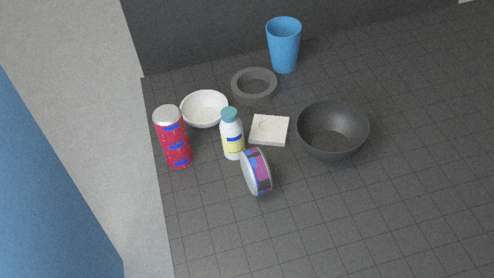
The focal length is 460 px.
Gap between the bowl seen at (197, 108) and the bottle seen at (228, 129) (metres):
0.043
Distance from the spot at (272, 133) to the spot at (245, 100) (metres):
0.110
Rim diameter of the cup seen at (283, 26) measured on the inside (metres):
0.073
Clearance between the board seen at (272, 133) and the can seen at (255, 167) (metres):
0.060
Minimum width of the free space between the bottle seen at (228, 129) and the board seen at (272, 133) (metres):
0.013
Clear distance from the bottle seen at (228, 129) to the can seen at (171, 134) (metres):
0.061
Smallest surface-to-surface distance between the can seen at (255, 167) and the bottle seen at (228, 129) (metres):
0.029
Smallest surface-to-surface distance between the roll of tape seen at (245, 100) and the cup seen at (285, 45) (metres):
0.022
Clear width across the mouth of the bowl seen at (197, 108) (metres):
0.093
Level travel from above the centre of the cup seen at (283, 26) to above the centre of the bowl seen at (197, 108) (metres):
0.234
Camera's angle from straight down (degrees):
41
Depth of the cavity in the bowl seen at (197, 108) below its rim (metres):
0.030
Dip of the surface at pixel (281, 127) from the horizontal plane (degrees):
0
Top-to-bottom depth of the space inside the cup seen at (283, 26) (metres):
0.105
